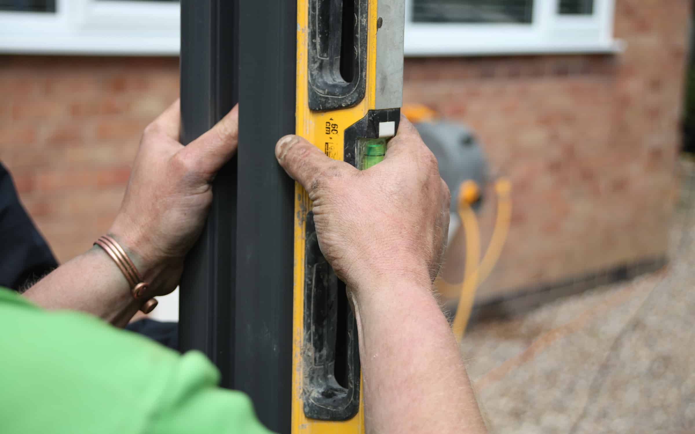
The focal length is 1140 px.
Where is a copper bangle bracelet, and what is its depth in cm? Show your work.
Position in the image: (127, 271)
Edges: (103, 235), (153, 309)
Apparent size = sqrt((153 - 103)**2 + (309 - 235)**2) = 89 px
Real size ~ 6.8 cm
Depth = focal length * real size / apparent size = 1140 * 6.8 / 89 = 87.1 cm
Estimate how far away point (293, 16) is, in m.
0.790
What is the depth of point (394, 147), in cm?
80.2
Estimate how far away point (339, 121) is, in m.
0.794
